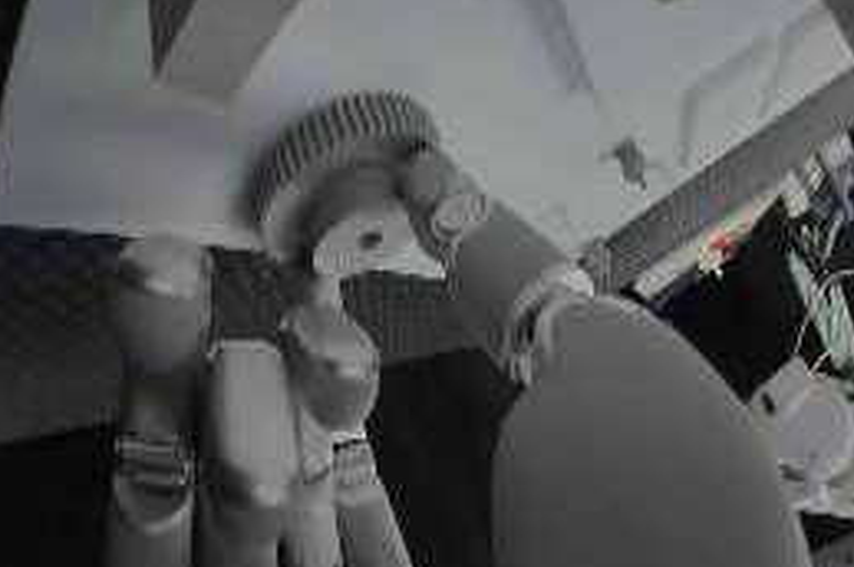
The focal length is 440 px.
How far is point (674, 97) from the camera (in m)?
0.18
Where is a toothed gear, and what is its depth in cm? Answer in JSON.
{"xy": [377, 130], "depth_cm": 10.5}
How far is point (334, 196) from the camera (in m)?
0.11
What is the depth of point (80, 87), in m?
0.07
